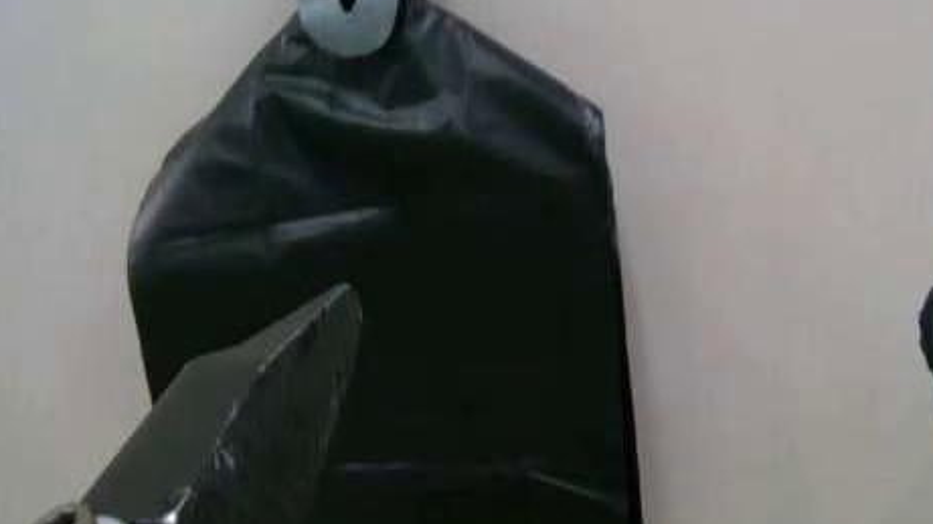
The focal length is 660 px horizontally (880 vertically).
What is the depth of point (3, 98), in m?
0.495
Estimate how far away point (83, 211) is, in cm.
51.2
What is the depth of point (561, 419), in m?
0.438
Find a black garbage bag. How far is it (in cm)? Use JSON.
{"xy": [421, 170], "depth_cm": 41.0}
